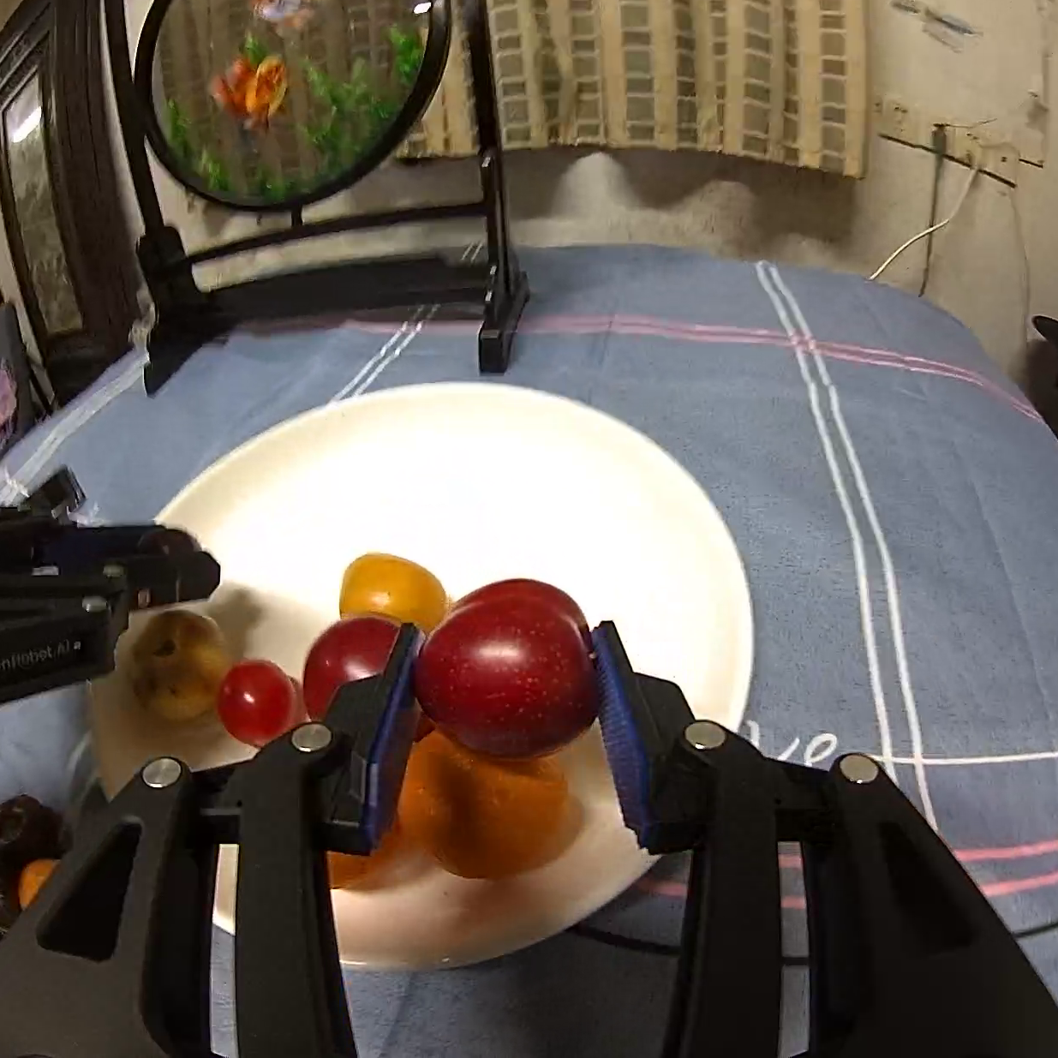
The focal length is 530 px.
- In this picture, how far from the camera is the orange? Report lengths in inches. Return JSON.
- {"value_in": 4.4}
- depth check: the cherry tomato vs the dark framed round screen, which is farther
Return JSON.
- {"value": "dark framed round screen"}
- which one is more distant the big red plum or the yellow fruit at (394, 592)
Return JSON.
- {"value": "yellow fruit"}
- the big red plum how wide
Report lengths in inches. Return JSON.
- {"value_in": 1.4}
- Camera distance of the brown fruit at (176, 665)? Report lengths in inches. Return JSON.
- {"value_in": 6.0}
